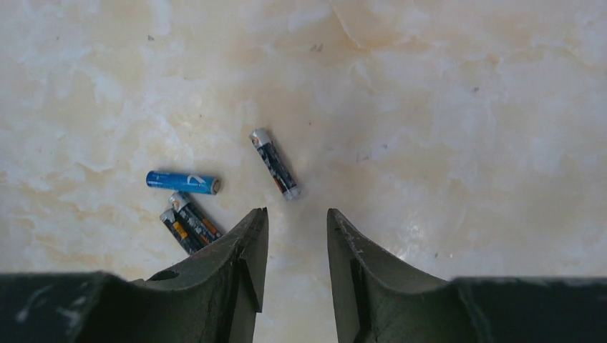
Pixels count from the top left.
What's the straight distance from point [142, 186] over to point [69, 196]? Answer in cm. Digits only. 5.4
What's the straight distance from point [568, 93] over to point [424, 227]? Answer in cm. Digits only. 9.9
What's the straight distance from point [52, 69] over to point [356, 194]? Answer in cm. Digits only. 20.7
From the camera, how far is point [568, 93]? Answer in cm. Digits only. 15.6
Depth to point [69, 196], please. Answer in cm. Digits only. 20.0
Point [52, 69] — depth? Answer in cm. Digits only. 19.6
